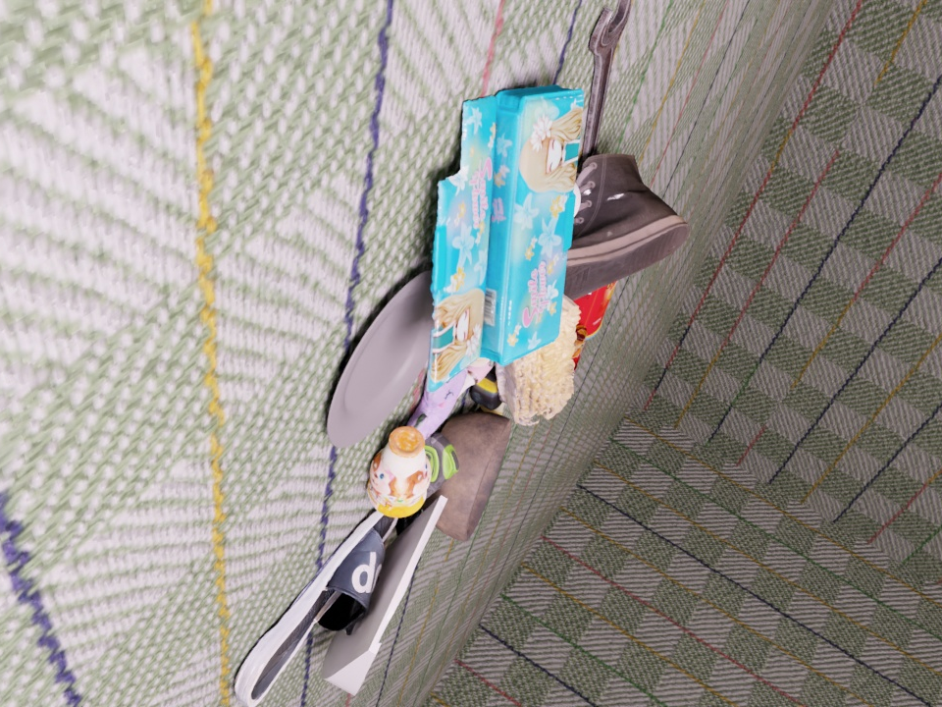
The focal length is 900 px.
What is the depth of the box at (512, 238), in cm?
73.0
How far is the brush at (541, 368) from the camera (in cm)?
100.1
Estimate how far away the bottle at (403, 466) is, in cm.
91.5
